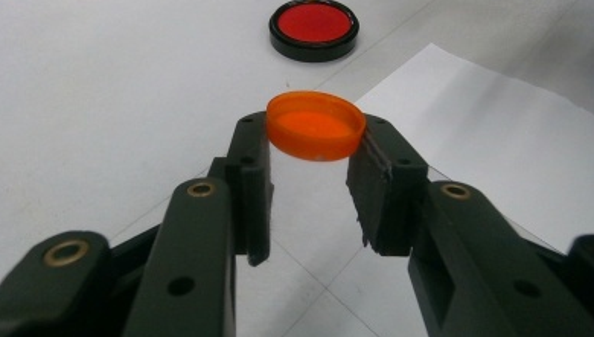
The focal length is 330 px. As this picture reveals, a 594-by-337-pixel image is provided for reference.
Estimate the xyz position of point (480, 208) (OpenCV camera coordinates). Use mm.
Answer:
(41, 9, 74)

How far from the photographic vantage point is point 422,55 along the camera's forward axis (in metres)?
0.253

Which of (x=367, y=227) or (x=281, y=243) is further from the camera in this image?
(x=281, y=243)

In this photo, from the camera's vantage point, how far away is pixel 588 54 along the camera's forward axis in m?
0.255

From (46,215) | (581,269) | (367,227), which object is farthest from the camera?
(46,215)

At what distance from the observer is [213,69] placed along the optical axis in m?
0.240

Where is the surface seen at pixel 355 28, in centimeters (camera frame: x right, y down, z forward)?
(4.4, -10.5, 25.0)

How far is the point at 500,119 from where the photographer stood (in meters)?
0.215

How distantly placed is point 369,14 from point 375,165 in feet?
0.783

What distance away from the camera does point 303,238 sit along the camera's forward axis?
16.5 cm

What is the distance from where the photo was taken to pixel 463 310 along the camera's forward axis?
6.1 centimetres

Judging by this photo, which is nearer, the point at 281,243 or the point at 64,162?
the point at 281,243

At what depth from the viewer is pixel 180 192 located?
0.248ft

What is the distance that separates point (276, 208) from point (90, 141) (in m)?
0.124

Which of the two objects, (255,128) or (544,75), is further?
(544,75)

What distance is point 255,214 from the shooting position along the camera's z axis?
8.3 centimetres

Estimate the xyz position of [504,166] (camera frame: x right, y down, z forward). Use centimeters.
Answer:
(11.9, -0.1, 19.2)

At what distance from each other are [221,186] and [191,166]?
0.119 m

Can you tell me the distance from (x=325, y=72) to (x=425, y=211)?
0.180 metres

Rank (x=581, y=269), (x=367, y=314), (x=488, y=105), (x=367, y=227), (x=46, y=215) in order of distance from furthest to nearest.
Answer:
(x=488, y=105) > (x=46, y=215) > (x=367, y=314) > (x=367, y=227) > (x=581, y=269)

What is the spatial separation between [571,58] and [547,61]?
0.066ft

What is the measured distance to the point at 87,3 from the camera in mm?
291
